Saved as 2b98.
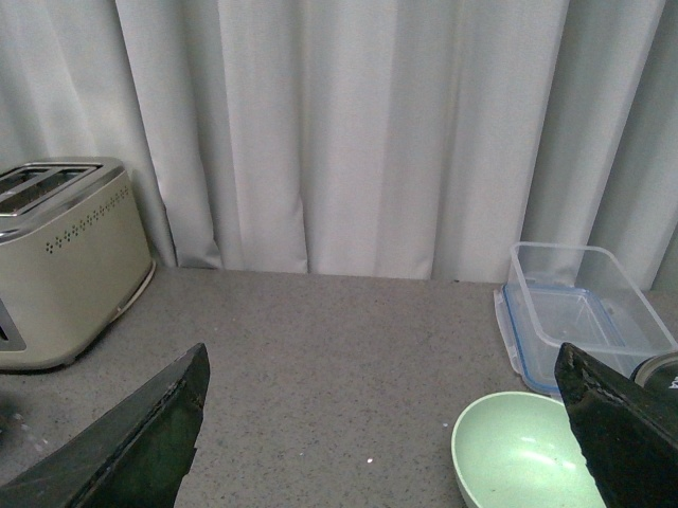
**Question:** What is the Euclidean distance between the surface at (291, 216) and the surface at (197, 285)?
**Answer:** It's about 18.0 cm.

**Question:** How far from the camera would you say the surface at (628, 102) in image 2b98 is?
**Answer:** The surface at (628, 102) in image 2b98 sits about 49.8 cm away.

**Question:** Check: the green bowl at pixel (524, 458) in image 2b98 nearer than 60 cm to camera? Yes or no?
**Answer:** yes

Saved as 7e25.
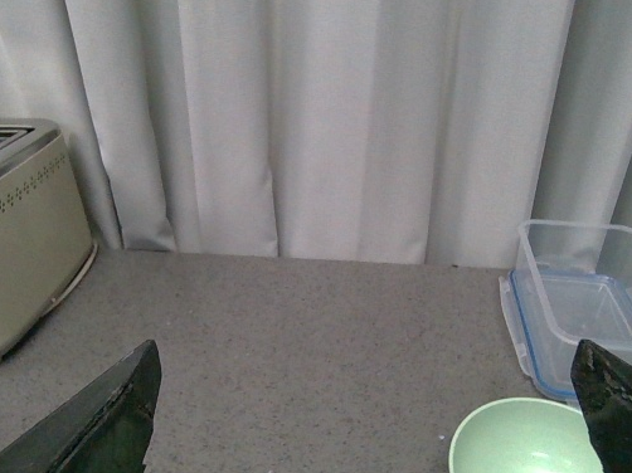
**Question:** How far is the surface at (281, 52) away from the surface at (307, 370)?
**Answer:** 33.6 cm

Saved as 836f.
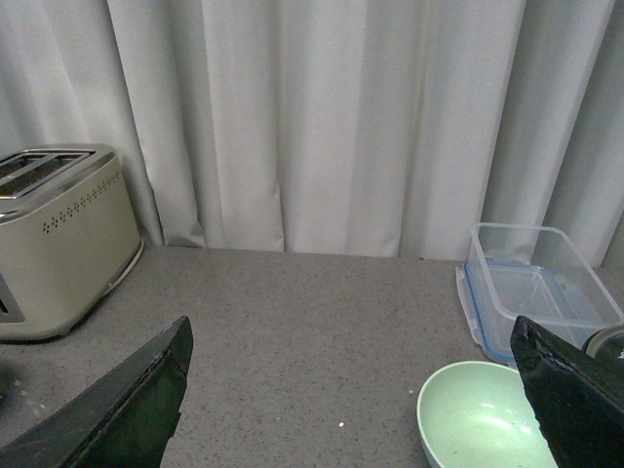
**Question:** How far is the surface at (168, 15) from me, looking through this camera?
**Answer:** Estimated at 50.6 cm.

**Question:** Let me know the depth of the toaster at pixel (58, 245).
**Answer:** Estimated at 46.6 cm.

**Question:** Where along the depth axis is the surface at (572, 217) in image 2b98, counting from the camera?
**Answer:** 58.4 cm.

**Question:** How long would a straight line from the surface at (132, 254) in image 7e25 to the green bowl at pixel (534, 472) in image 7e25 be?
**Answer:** Roughly 53.0 cm.

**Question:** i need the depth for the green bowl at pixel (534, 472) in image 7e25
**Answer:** The green bowl at pixel (534, 472) in image 7e25 sits about 37.8 cm away.

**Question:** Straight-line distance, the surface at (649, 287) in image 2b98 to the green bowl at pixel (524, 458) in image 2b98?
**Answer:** My estimate is 41.8 cm.

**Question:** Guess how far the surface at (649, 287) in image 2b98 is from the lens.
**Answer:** 63.1 cm or so.

